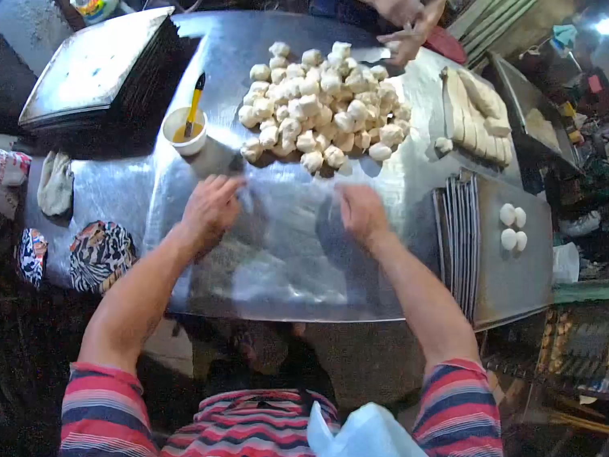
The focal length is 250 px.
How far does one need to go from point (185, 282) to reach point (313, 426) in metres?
0.352

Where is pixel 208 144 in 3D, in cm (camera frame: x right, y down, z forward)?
(-21.4, -18.9, 50.6)

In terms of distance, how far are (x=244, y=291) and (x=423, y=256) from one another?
0.407 metres

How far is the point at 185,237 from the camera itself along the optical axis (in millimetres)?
383

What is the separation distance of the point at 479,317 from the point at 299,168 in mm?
504

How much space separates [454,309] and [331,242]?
0.285 metres

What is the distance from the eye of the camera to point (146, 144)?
481 mm

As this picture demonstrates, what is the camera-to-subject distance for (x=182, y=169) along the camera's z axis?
475 mm

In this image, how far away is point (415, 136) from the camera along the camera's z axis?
587mm

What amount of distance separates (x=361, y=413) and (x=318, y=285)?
308 millimetres

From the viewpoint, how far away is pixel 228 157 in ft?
1.672

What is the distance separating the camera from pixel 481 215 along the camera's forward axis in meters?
0.442

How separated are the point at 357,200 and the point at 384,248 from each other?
106mm

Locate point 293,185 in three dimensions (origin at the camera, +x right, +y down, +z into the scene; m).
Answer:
(-0.023, -0.091, 0.520)

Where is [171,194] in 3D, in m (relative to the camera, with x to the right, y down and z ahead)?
(-0.281, -0.074, 0.469)

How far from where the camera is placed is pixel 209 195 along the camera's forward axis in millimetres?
400

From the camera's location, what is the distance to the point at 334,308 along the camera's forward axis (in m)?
0.475

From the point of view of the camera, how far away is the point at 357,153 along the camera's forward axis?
1.827 ft
